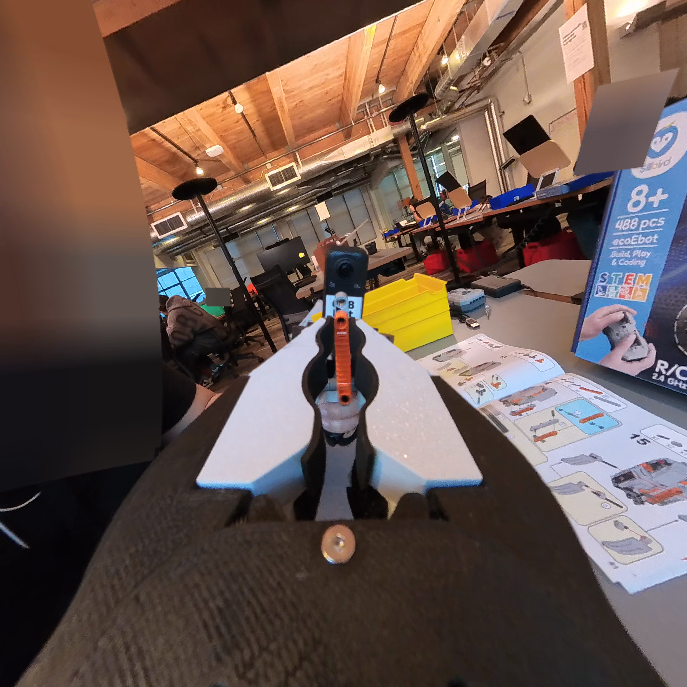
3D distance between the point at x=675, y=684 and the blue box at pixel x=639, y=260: 0.28 m
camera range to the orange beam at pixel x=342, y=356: 0.14 m
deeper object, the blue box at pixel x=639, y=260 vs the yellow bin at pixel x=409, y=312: the yellow bin
